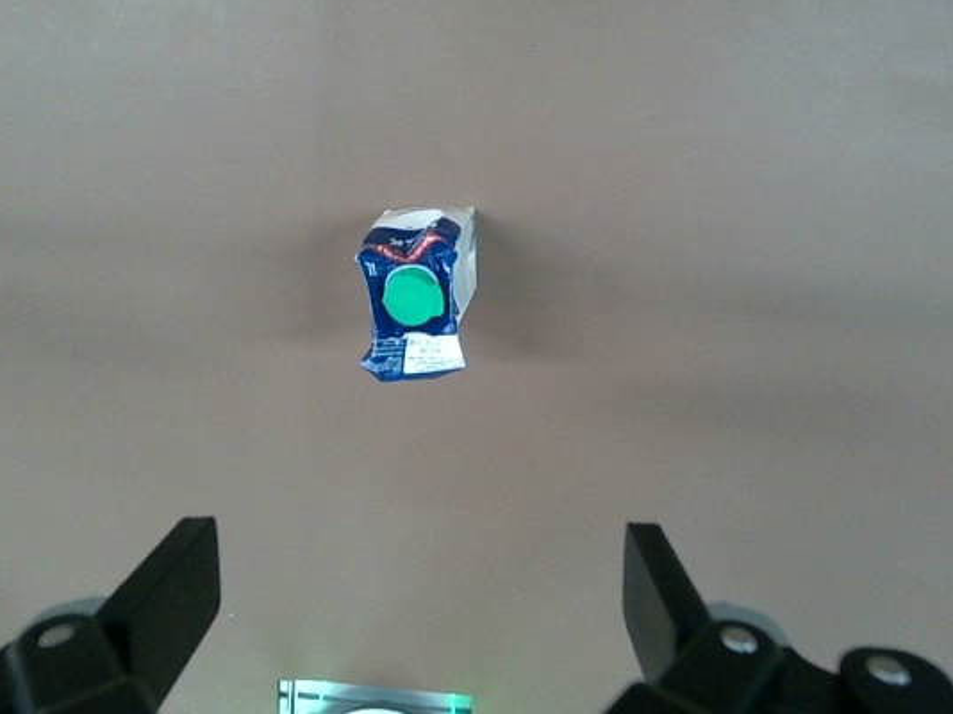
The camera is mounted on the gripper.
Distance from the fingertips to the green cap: 23 cm.
